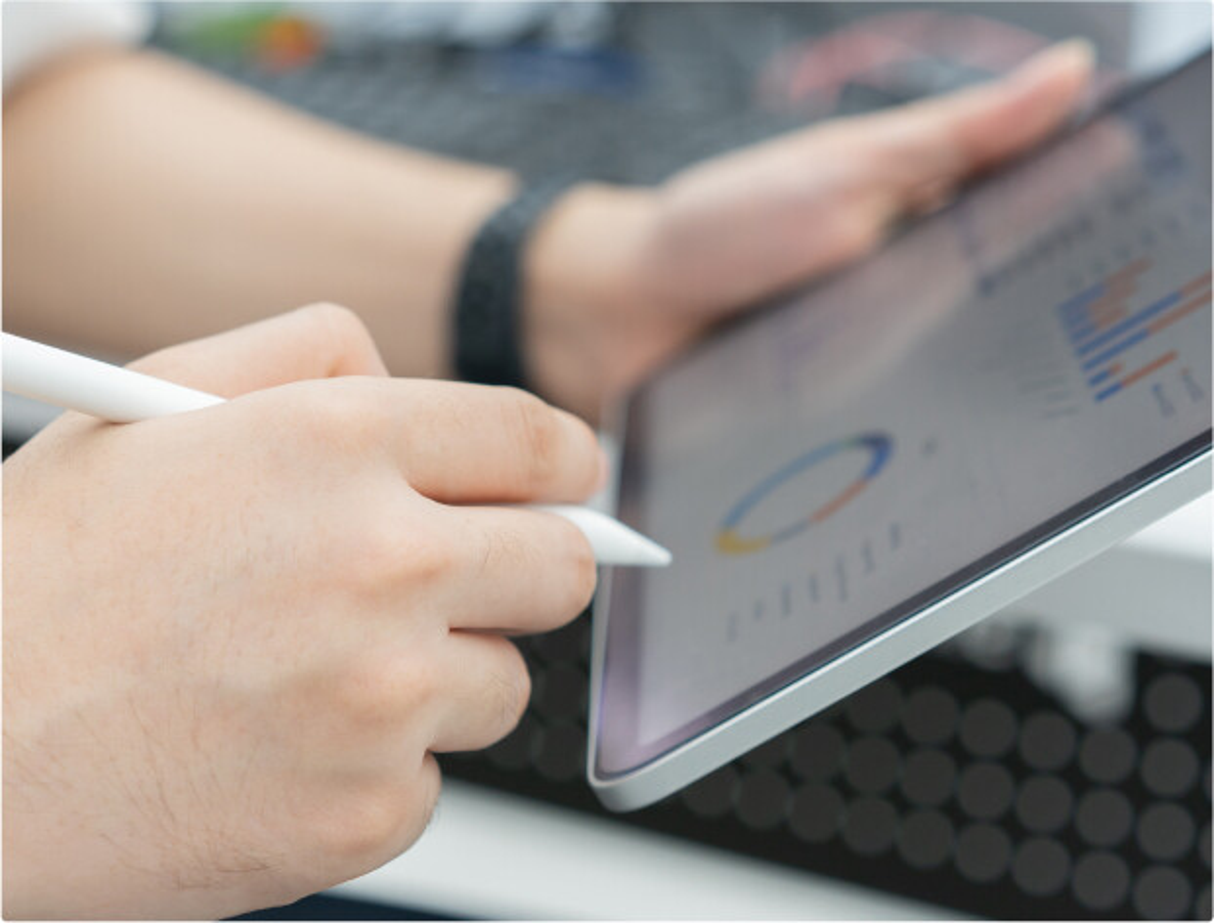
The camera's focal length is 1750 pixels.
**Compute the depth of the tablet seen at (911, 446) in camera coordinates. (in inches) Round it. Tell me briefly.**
The z-distance from the camera to the tablet seen at (911, 446) is 16 in.

